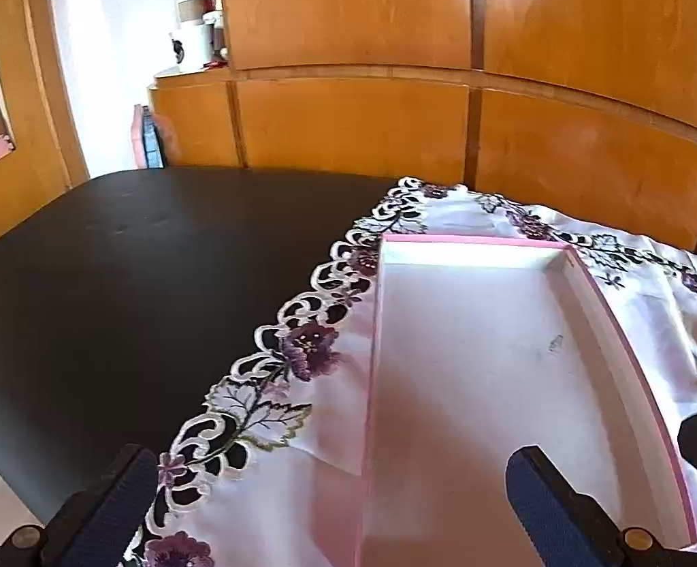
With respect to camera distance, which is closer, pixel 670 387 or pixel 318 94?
pixel 670 387

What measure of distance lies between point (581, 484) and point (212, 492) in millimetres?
219

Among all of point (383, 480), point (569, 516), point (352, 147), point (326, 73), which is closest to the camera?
point (569, 516)

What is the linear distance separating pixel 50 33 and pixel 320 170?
158.4 cm

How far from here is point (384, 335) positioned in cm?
31.1

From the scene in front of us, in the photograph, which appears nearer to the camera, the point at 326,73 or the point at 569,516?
the point at 569,516

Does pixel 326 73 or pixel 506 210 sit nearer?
pixel 506 210

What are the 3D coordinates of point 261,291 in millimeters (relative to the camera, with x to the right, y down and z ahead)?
(-79, 7, 376)

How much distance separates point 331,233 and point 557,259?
0.238 m

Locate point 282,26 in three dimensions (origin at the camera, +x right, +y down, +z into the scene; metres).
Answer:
(-0.092, -0.383, 0.530)

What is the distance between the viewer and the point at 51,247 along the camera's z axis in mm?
509

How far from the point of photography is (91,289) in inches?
15.83

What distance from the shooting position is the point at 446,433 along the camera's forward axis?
0.783ft

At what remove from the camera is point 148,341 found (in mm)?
329

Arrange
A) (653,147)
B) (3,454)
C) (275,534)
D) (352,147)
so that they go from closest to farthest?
(275,534) < (3,454) < (653,147) < (352,147)

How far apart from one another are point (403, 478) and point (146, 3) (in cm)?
152.6

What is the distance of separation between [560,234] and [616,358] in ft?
0.713

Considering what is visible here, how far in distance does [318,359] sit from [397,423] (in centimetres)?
8.0

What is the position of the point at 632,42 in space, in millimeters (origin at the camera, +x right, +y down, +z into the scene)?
(352, -309, 366)

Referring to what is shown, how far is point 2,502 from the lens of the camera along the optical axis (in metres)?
0.686

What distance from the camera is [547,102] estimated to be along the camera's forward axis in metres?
0.463

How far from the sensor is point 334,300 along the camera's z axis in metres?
0.357

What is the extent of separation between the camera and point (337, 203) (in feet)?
1.710
